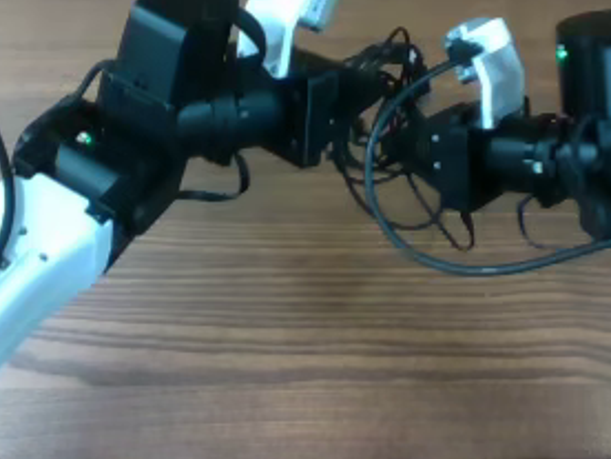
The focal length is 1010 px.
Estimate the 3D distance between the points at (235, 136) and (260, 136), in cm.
2.0
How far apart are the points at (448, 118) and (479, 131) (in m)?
0.032
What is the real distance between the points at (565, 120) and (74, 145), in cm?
35.1
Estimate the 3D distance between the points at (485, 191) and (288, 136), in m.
0.158
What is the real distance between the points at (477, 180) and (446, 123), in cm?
5.1
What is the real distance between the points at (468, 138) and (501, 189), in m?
0.056
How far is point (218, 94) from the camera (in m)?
0.630
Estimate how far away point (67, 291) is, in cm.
53.5
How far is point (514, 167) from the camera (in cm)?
70.3
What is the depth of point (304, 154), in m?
0.650
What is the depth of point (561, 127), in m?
0.691
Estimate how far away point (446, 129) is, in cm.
73.5
